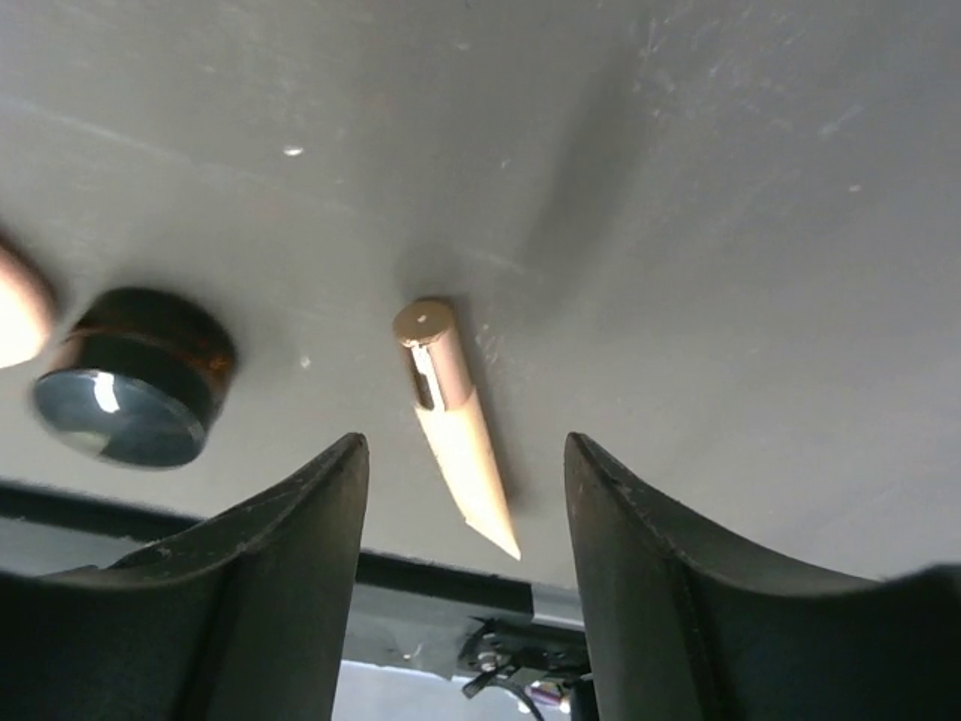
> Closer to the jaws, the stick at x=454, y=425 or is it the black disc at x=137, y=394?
the stick
